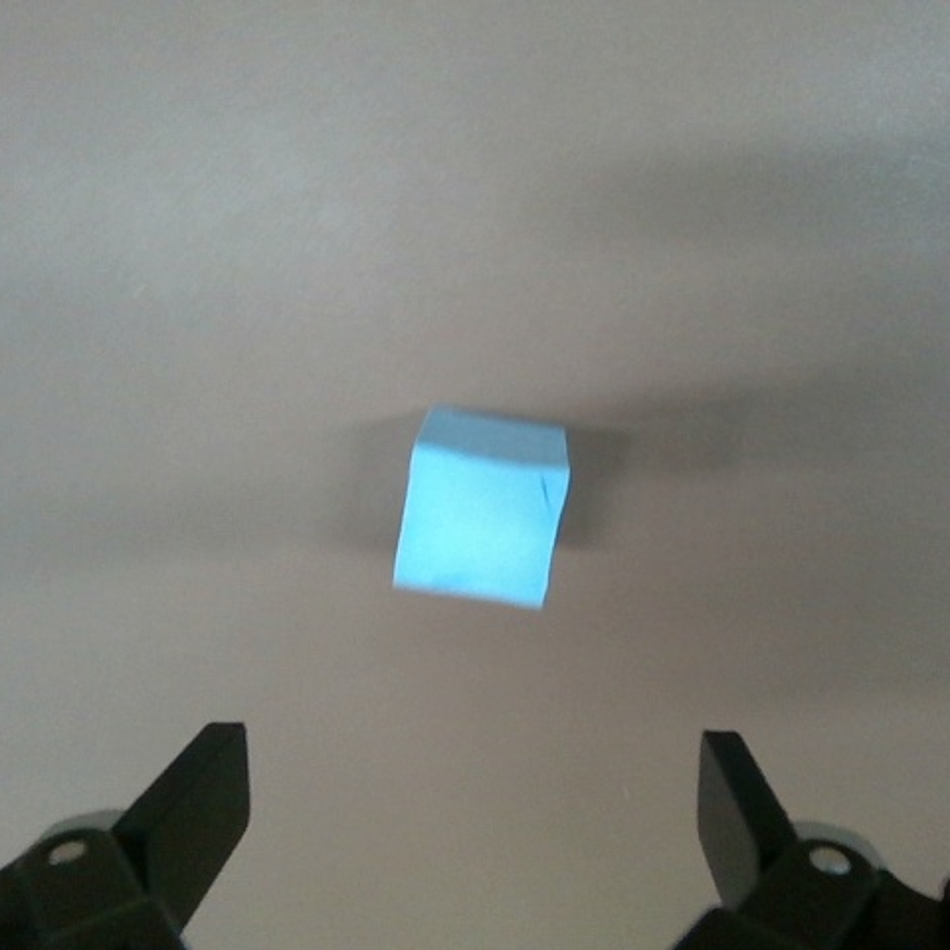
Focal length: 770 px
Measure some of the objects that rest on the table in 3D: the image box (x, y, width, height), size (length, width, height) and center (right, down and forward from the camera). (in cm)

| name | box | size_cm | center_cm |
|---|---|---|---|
| blue cube | [394, 408, 176, 202] | [6.4, 6.1, 5.5] | [0.4, 1.0, 32.7] |

